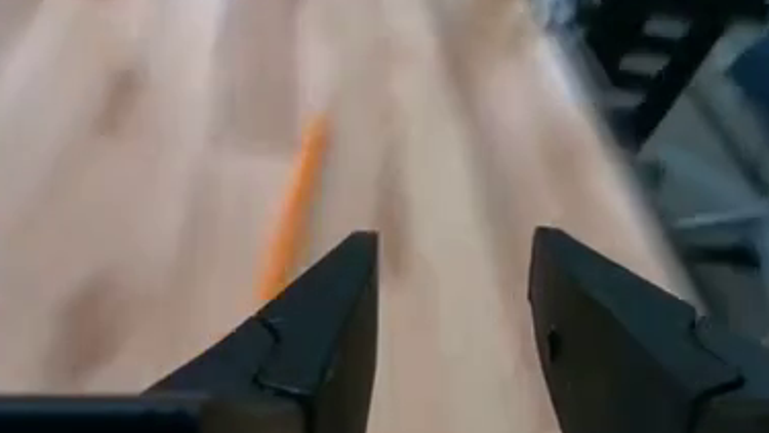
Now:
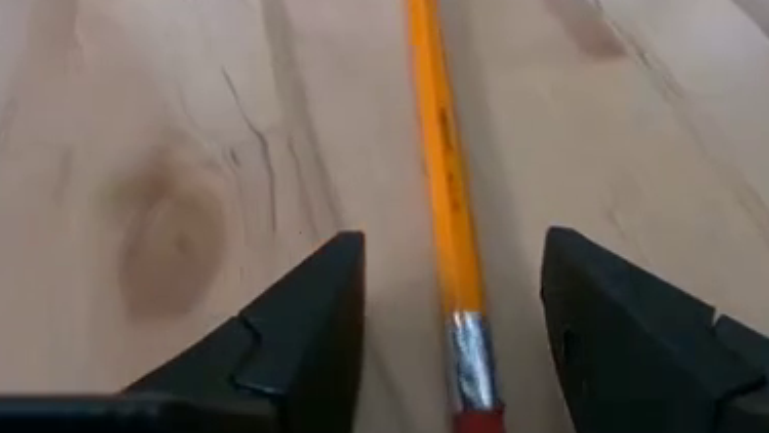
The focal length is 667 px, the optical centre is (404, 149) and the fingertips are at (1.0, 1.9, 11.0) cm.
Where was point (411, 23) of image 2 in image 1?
[283, 223]
